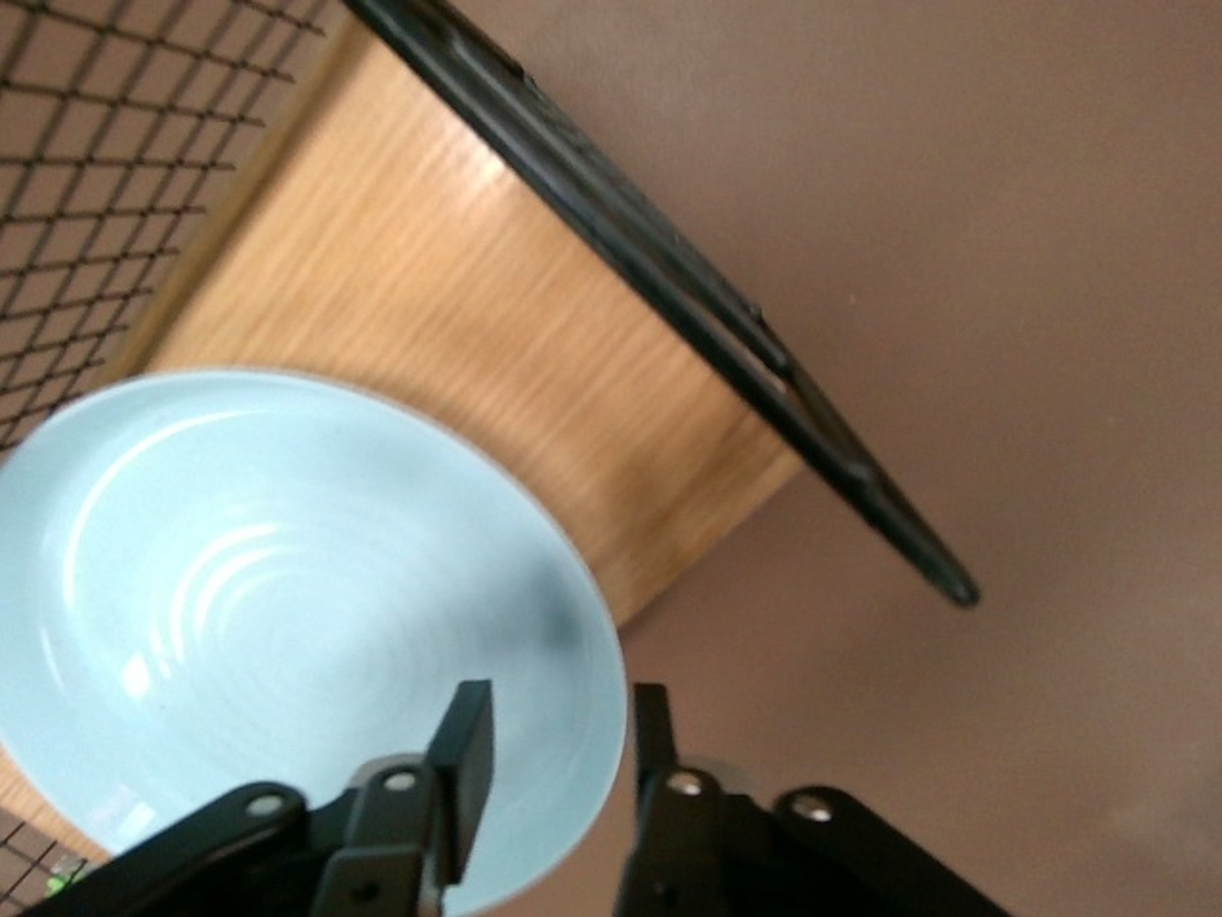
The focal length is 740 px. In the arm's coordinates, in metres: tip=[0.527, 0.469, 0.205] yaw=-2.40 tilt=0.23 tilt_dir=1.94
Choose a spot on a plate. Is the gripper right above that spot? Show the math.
Plate: pixel (260, 568)
Where the gripper would land: (585, 638)
Offset right in the image ≈ -0.092 m
Offset up in the image ≈ 0.016 m
Image right, in the arm's axes = (cos(yaw), sin(yaw)) = (cos(-2.40), sin(-2.40)) = (-0.737, -0.675)
Image up, in the arm's axes = (-sin(yaw), cos(yaw)) = (0.675, -0.737)
Move = offset right × image right + offset up × image up = -0.092 × (-0.737, -0.675) + 0.016 × (0.675, -0.737) = (0.079, 0.050) m
Target = tip + move = (0.527, 0.469) + (0.079, 0.050) = (0.606, 0.519) m
Distance to move = √(0.079² + 0.050²) = 0.093 m
Lined up (within 0.02 m)? 0.093 ≥ 0.02, so no
